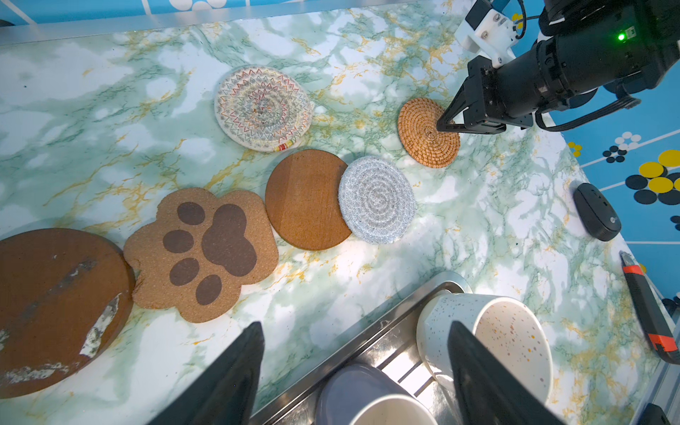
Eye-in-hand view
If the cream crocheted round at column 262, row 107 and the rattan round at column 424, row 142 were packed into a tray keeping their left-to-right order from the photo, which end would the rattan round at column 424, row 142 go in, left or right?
Right.
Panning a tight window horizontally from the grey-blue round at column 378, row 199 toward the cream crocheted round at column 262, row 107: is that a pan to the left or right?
Left.
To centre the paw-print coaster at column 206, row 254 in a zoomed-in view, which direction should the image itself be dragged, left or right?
Right.
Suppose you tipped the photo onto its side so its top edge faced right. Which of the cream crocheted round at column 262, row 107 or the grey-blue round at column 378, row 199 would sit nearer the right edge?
The cream crocheted round.
